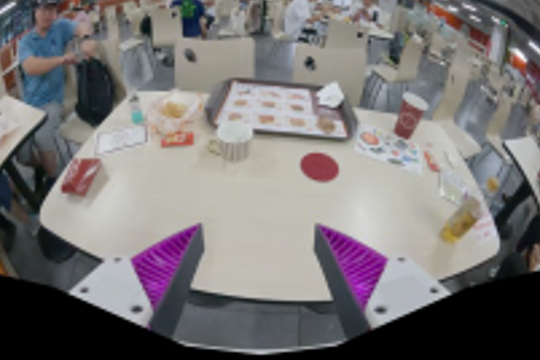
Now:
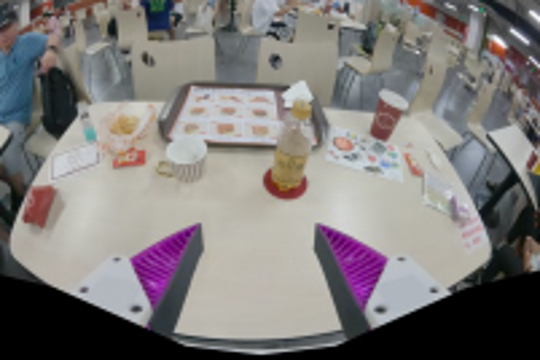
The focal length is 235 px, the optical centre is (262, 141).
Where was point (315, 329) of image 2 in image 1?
hidden
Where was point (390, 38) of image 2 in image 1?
[417, 49]
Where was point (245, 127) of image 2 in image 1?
[284, 119]
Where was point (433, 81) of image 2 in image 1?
[455, 91]
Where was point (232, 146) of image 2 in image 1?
[272, 134]
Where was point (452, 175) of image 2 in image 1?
[466, 173]
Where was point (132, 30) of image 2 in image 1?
[167, 29]
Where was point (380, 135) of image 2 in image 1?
[402, 134]
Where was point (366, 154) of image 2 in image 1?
[390, 148]
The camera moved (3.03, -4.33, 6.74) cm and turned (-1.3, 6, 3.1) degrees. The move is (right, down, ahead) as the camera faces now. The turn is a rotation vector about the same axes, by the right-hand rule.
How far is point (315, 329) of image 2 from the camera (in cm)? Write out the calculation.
Same point in image 1: hidden, so can't triangulate
Estimated depth ≈ 25.2 cm
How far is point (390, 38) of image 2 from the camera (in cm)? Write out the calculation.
Same point in image 1: (417, 49)
Lens distortion: too large to triangulate
Estimated depth ≈ 175.2 cm
